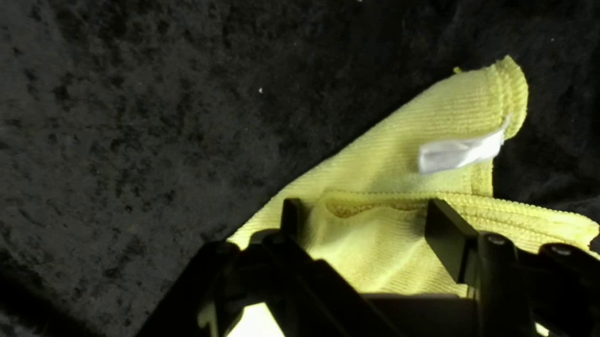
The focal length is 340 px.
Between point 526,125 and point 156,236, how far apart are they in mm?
201

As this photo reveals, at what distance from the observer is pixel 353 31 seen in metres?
0.150

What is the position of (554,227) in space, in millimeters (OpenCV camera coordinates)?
(127, 29, 173)

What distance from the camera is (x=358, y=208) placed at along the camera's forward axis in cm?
15.8

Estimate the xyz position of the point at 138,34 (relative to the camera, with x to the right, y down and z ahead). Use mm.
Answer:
(-74, -62, 157)

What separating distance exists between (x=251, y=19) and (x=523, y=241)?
0.169 m

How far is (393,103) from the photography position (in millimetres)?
160

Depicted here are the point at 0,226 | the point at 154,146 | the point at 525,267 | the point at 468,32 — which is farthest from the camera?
the point at 0,226

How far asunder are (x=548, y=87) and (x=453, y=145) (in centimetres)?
5.9

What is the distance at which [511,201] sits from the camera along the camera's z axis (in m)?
0.170

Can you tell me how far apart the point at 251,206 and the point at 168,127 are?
5.9 centimetres

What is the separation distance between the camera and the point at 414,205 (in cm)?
16.1

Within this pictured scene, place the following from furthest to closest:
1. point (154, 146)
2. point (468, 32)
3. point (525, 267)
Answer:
point (154, 146), point (468, 32), point (525, 267)

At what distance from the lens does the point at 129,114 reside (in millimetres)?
172

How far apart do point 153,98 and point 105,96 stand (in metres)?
0.024

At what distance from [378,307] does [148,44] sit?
0.483 ft

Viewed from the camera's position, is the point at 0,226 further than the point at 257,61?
Yes

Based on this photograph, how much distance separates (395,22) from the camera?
147 mm

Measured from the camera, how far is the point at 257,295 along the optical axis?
4.59 inches

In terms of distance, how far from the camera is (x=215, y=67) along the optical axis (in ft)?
0.525

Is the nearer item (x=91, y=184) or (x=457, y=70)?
(x=457, y=70)

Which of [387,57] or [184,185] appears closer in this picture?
[387,57]

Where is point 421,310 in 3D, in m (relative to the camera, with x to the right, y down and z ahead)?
(0.031, 0.037, 0.090)
